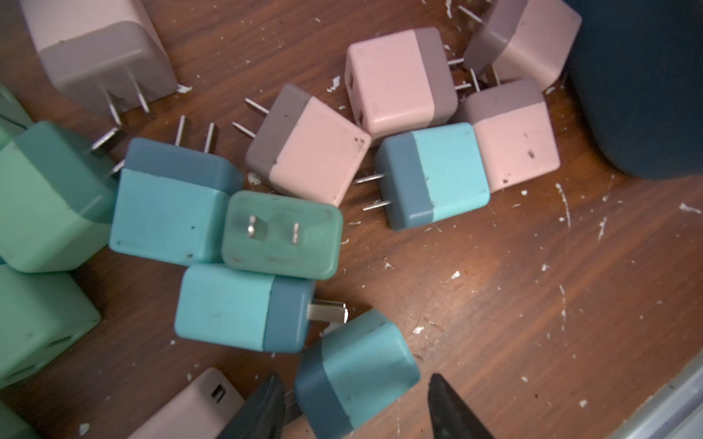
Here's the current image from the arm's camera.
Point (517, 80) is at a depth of 124 millimeters.
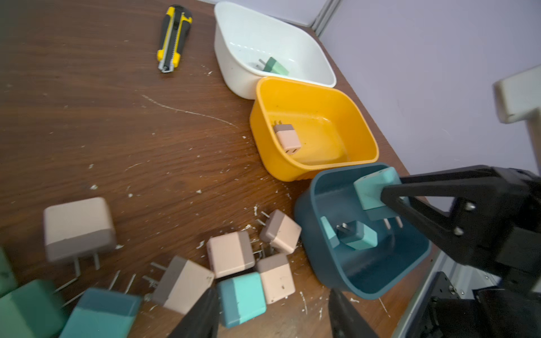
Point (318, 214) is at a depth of 238 millimeters.
